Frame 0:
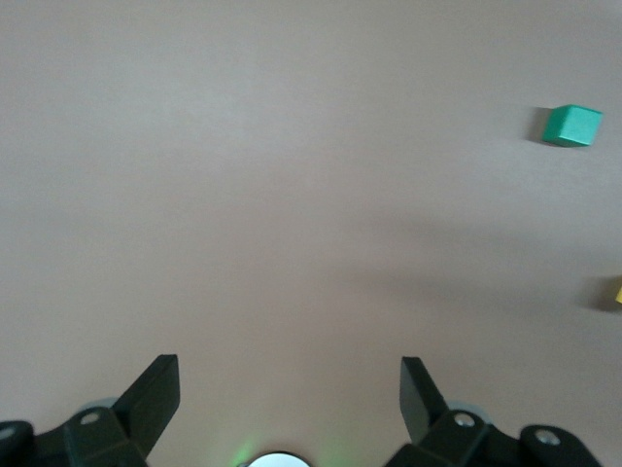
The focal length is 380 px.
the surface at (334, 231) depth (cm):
64.3
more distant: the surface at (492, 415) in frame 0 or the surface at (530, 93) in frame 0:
surface at (492, 415) in frame 0
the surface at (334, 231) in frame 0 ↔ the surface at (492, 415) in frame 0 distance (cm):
45.6
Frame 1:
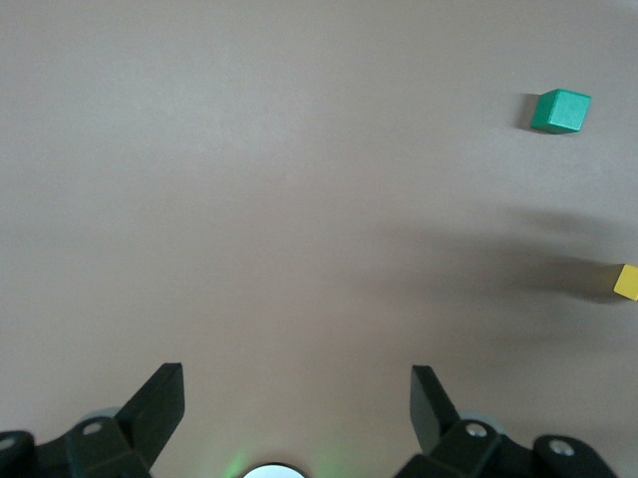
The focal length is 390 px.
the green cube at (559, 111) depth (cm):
53.8
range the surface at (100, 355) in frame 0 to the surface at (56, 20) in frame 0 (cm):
58.4
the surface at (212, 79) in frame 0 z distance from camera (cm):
60.5
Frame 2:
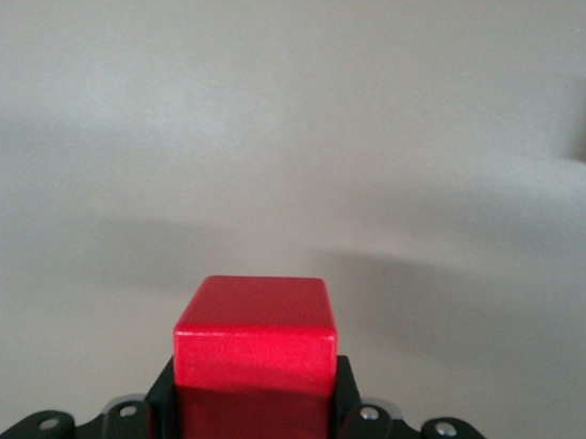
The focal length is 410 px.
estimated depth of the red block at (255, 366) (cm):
12.3
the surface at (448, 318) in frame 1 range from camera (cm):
65.3
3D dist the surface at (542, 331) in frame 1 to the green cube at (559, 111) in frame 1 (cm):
35.8
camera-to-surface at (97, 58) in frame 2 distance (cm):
29.5
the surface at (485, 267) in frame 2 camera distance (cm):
28.8
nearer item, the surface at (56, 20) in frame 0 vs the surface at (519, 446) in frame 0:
surface at (519, 446) in frame 0
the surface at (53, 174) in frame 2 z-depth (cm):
31.1
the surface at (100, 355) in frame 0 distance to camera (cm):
71.6
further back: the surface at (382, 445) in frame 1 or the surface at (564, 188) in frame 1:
surface at (382, 445) in frame 1
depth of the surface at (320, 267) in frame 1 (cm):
64.1
